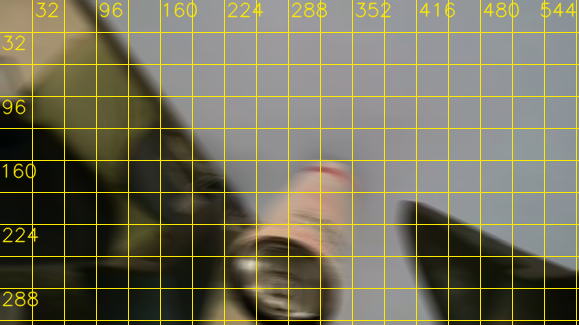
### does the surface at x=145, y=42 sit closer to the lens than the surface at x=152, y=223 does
Yes

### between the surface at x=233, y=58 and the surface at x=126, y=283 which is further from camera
The surface at x=233, y=58, I'd say.

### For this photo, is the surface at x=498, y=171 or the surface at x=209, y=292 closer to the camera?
The surface at x=209, y=292, by the look of it.

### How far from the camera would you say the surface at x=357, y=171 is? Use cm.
The camera is 25.0 cm from the surface at x=357, y=171.

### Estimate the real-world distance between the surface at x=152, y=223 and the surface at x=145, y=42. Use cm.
It's about 35.5 cm.

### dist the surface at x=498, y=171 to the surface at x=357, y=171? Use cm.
It comes to 10.4 cm.

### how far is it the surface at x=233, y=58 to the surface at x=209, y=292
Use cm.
Looks like 23.5 cm.

